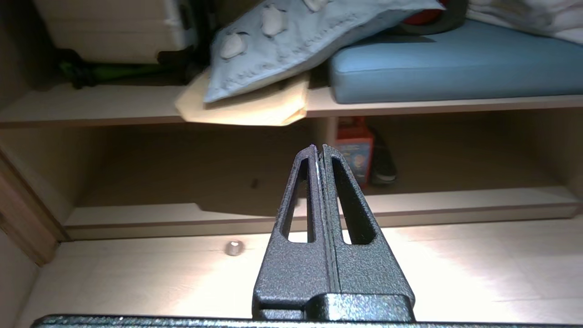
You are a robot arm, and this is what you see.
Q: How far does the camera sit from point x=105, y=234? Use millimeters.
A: 908
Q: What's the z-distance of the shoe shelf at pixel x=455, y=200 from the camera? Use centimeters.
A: 92.2
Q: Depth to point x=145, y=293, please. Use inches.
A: 31.3
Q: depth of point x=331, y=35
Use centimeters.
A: 66.8
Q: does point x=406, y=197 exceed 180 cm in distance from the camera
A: no
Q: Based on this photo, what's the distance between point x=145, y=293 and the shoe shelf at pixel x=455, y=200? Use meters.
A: 0.943
